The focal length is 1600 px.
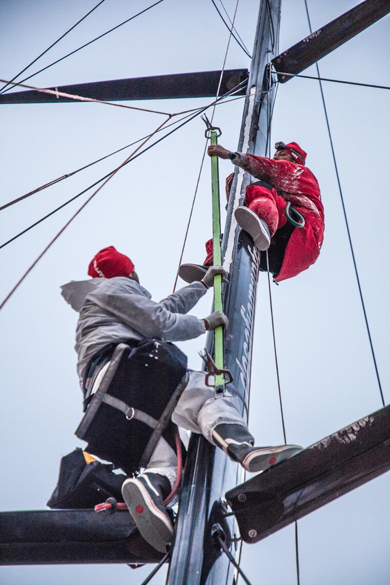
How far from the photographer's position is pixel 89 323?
20.1 ft

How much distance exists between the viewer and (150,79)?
487 inches

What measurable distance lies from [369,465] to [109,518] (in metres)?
1.02

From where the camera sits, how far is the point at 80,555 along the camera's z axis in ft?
18.1

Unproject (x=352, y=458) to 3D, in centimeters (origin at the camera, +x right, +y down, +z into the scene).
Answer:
(49, 52, 498)

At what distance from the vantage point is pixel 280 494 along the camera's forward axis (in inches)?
204

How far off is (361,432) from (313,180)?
4.46m

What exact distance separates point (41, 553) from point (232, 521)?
69 cm

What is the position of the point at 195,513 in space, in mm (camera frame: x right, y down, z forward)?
(1, 724, 5246)

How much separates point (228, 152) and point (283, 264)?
0.89 meters

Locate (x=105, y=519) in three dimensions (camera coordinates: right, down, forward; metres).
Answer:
(-0.31, 0.78, 5.54)

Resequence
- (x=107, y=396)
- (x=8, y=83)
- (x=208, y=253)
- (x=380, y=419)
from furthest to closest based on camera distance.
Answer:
(x=208, y=253) > (x=8, y=83) > (x=107, y=396) > (x=380, y=419)

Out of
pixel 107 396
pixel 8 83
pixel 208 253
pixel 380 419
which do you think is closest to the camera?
pixel 380 419

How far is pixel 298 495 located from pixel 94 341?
1209 mm

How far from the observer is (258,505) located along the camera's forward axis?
522cm

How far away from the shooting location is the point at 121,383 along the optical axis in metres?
5.79

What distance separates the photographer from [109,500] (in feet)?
18.2

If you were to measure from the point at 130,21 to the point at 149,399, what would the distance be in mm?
20907

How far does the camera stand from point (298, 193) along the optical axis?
350 inches

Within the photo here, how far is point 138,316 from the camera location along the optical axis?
19.7ft

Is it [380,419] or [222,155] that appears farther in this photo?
[222,155]

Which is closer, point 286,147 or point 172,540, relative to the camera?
point 172,540

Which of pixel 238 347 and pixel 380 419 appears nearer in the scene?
pixel 380 419
